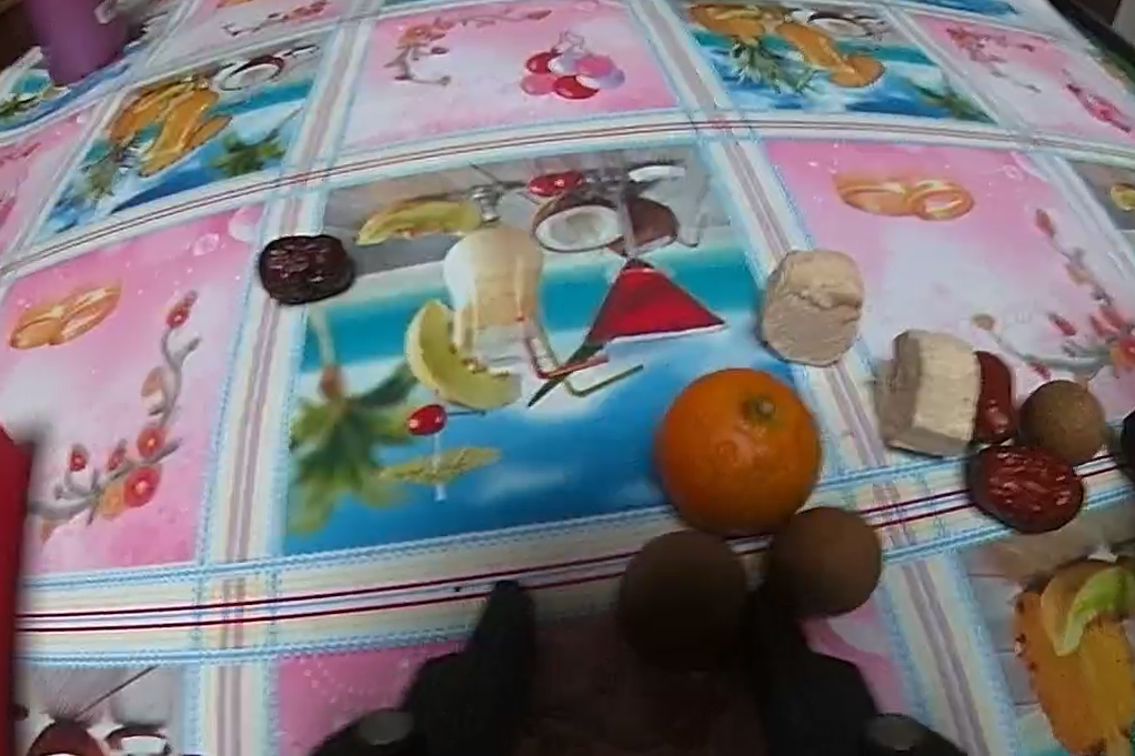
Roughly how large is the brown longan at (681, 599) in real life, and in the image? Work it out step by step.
Physical size ≈ 2.4 cm
Edge pixels: (671, 669), (692, 531)
Size in pixels = √((692 - 671)² + (669 - 531)²) = 140 px
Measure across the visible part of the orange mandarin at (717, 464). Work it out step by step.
Physical size ≈ 3.1 cm
Edge pixels: (665, 492), (811, 414)
Size in pixels = √((811 - 665)² + (492 - 414)²) = 166 px
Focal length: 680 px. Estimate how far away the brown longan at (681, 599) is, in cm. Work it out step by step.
Distance from the camera = focal length · physical size / size in pixels = 680 · 2.4 / 140 = 11.7 cm
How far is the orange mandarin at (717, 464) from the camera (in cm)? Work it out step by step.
Distance from the camera = focal length · physical size / size in pixels = 680 · 3.1 / 166 = 12.7 cm
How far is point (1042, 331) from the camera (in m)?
0.177
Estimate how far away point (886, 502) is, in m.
0.144
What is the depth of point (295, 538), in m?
0.132
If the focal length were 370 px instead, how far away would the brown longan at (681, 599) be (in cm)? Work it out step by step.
Distance from the camera = focal length · physical size / size in pixels = 370 · 2.4 / 140 = 6.3 cm
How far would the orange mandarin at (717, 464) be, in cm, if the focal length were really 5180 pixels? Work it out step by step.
Distance from the camera = focal length · physical size / size in pixels = 5180 · 3.1 / 166 = 96.7 cm
